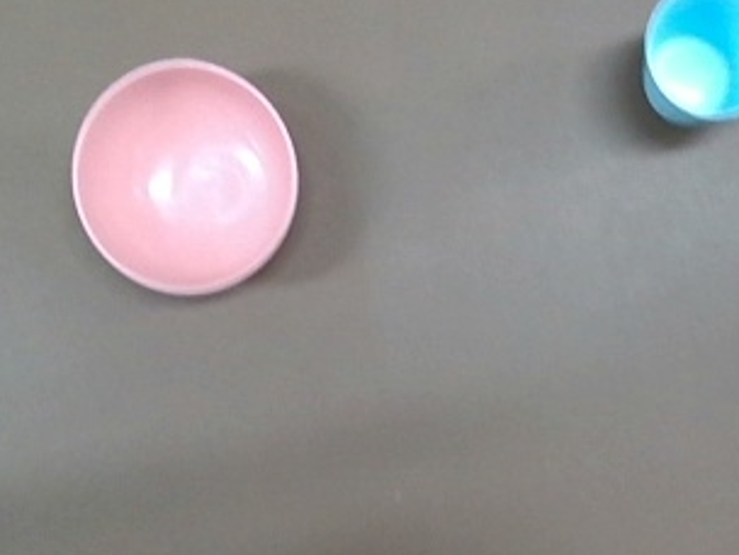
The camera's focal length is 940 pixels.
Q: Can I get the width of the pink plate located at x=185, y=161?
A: approximately 133 millimeters
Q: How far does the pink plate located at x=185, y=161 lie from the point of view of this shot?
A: approximately 595 millimeters
